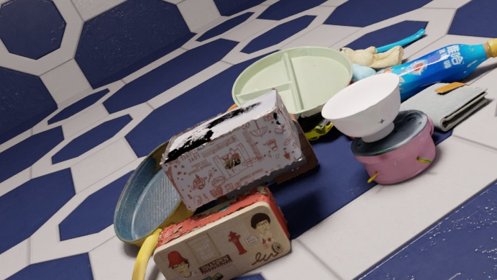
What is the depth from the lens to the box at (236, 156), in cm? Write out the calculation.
Edges: (170, 183), (297, 122)
Actual size across the view: about 20.6 cm
Apparent size = sqrt((297 - 170)^2 + (183 - 122)^2) = 141 px
Focal length: about 660 px
Depth = focal length * actual size / apparent size = 660 * 20.6 / 141 = 96.4 cm
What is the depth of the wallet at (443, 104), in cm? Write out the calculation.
Edges: (400, 108), (486, 91)
Actual size across the view: about 13.9 cm
Apparent size = sqrt((486 - 400)^2 + (108 - 91)^2) = 88 px
Depth = focal length * actual size / apparent size = 660 * 13.9 / 88 = 104.2 cm
